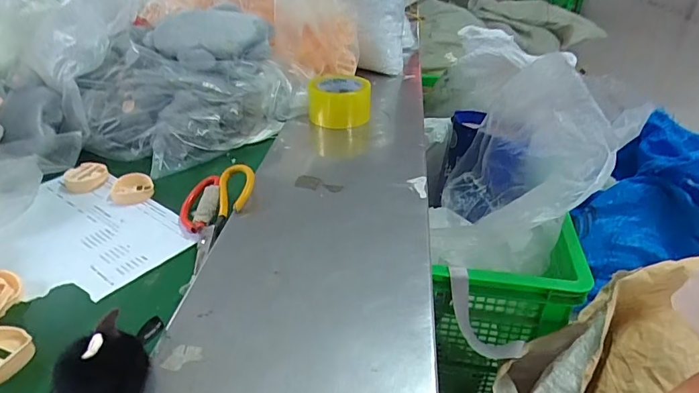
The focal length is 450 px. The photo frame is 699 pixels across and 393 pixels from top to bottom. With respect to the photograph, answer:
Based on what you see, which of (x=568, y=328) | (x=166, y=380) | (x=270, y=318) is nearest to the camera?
(x=166, y=380)

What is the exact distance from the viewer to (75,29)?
676 mm

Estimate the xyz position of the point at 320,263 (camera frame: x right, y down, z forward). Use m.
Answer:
(-0.031, 0.072, 0.480)

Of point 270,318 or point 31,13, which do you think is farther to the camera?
point 31,13

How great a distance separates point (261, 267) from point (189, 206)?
169 mm

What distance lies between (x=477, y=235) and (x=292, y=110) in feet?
1.254

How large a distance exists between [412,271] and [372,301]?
0.060 metres

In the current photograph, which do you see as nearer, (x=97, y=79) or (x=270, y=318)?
(x=270, y=318)

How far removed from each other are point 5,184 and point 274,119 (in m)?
0.398

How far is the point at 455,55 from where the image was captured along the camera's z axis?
2155mm

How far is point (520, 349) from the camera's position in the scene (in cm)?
74.2

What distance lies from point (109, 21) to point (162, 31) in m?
0.083

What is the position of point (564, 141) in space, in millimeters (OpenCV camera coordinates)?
(397, -101, 826)

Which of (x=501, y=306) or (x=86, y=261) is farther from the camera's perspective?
(x=501, y=306)

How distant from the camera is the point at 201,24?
743 millimetres

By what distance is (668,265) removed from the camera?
2.177 feet

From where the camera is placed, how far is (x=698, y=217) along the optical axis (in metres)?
1.106

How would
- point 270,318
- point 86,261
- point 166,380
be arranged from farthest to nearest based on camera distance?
point 86,261 > point 270,318 > point 166,380

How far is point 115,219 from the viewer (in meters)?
0.579

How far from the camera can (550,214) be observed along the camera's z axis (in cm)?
66.6

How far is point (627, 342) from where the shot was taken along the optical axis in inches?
26.59

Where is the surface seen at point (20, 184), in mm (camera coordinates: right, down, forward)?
(-449, -17, 610)

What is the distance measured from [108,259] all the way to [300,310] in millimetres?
255
